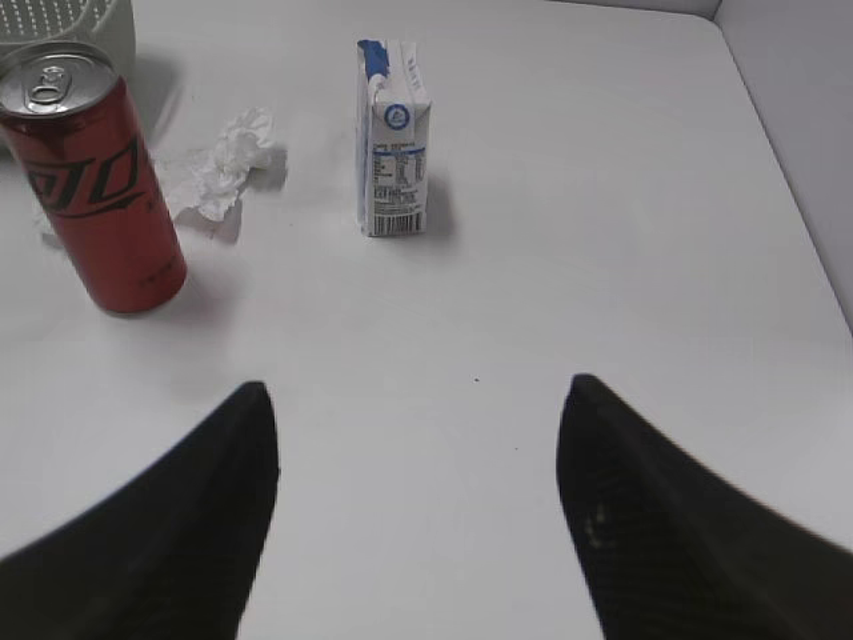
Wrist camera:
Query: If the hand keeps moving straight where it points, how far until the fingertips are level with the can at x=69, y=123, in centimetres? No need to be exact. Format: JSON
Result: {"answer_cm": 18}
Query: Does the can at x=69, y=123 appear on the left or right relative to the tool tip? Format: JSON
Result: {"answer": "left"}
